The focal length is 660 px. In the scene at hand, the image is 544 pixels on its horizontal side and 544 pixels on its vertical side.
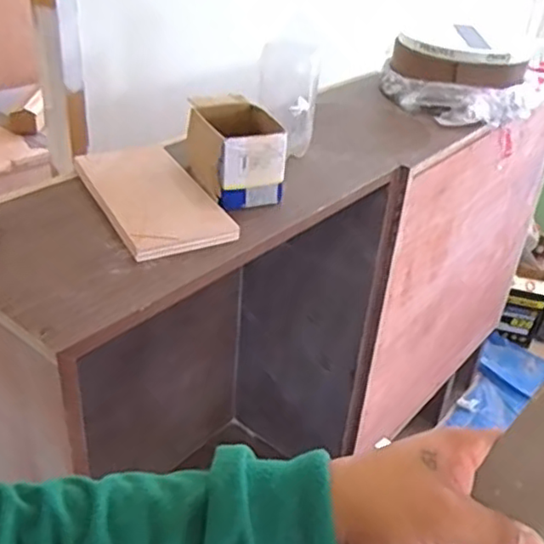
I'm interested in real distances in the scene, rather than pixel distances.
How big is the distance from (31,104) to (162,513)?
217.4 cm

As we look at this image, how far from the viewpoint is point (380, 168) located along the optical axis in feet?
3.579

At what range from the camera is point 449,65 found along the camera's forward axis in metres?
1.293

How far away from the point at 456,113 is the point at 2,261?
0.875 metres

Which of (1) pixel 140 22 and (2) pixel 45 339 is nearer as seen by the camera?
(2) pixel 45 339

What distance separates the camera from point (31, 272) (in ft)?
2.508

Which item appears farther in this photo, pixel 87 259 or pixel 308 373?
pixel 308 373

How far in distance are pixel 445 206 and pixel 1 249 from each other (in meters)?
0.840

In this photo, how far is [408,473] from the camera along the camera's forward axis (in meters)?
0.336

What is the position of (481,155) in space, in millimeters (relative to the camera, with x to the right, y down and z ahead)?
(425, -235, 1338)

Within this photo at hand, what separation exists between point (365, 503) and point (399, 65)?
3.826ft

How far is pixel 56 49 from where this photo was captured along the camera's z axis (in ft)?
4.219

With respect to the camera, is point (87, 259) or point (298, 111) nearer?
point (87, 259)

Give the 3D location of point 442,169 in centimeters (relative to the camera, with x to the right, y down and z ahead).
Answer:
(31.3, -18.8, 121.0)

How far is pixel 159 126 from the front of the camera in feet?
4.793

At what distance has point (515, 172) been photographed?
1586 millimetres

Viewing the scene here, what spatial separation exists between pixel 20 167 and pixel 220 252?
1470 mm

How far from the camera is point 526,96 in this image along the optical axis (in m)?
1.322

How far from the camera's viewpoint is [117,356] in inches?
49.04

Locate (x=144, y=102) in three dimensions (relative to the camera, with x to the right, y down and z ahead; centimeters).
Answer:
(-27.3, -36.5, 142.0)

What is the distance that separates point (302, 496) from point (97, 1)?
117.9cm

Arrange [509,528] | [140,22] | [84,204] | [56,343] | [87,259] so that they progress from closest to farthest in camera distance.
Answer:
[509,528], [56,343], [87,259], [84,204], [140,22]

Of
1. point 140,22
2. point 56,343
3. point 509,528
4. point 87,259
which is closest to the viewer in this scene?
point 509,528
